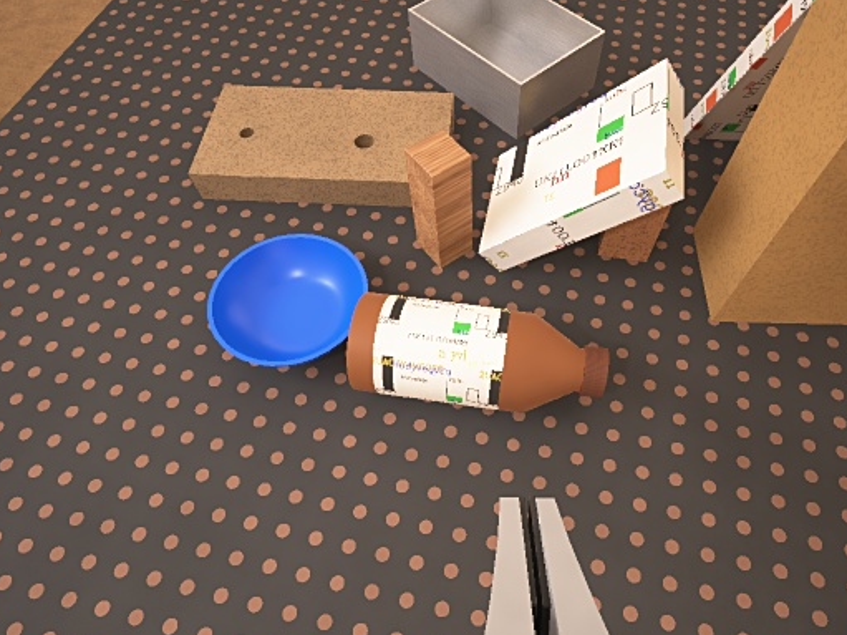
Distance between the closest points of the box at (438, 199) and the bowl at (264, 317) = 5.1cm
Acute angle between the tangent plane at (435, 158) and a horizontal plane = 0 degrees
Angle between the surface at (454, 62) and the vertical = 0 degrees
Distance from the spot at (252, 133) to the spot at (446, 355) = 27.4cm
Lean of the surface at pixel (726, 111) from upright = 29 degrees
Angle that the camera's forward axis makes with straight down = 33 degrees
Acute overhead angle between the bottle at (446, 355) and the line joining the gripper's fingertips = 8 degrees
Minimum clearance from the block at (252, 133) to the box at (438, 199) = 1.8cm
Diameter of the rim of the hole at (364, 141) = 1.6cm
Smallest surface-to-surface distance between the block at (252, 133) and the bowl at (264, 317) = 5.6cm
